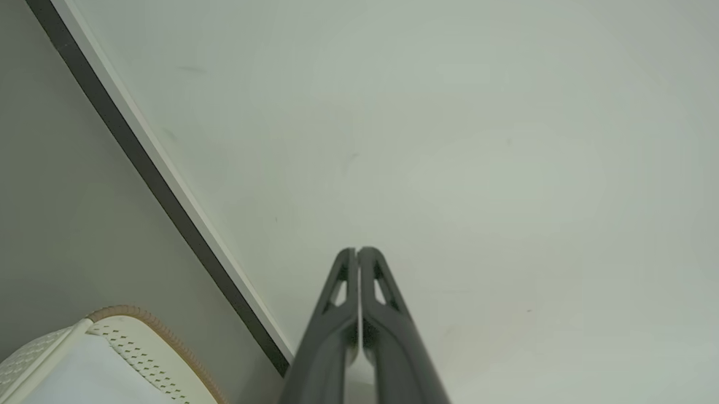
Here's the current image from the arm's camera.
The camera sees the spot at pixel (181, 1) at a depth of 501 millimetres.
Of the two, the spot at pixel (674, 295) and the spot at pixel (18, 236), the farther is the spot at pixel (674, 295).
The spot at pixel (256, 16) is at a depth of 501 millimetres.
